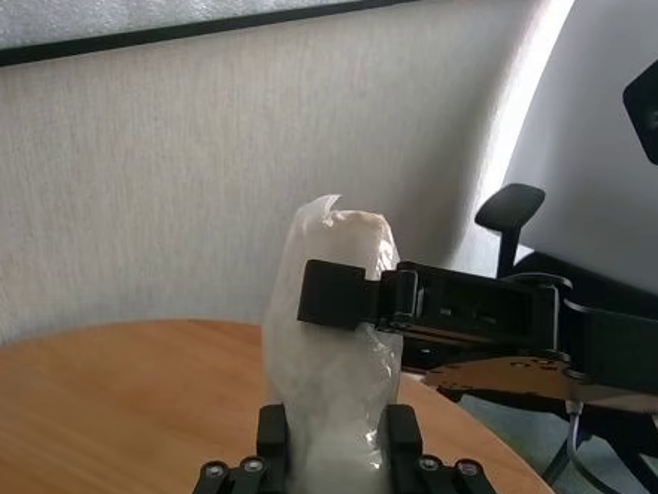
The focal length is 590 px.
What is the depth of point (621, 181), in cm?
115.4
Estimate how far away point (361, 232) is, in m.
0.180
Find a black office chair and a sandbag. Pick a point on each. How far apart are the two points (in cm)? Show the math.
Black office chair: pixel (511, 217), depth ≈ 111.7 cm
Sandbag: pixel (337, 388), depth ≈ 15.9 cm
Gap across the image ≈ 40.9 cm
Depth gap = 111.7 - 15.9 = 95.8 cm
Straight-line distance = √(gap across the image² + depth gap²) = √(40.9² + 95.8²) = 104.2 cm
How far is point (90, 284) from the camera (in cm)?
57.3
